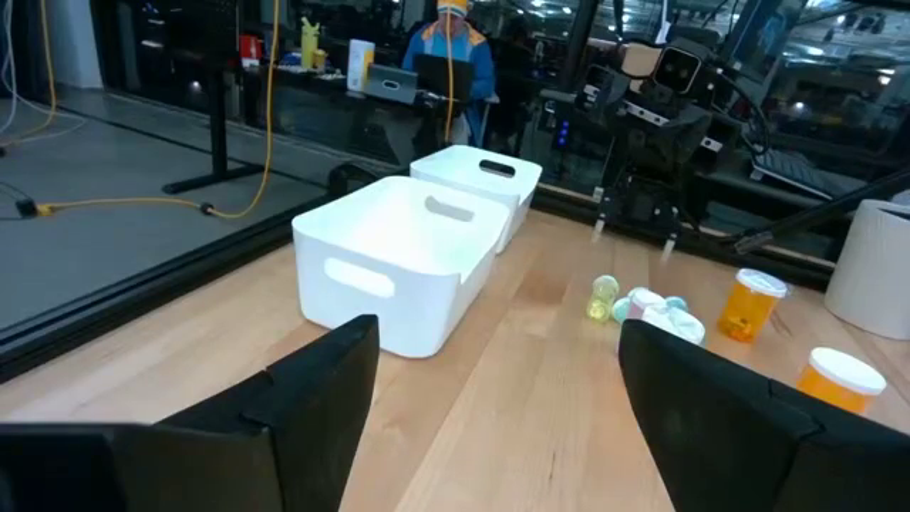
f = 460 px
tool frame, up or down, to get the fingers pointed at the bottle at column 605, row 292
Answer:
Move the gripper down.
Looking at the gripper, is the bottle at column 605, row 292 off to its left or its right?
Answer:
I'm going with right.
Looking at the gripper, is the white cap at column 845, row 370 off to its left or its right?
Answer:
I'm going with right.
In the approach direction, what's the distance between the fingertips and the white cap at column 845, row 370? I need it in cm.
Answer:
19.1 cm ahead.
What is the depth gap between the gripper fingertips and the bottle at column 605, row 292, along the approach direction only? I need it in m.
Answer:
Estimated 0.349 m.
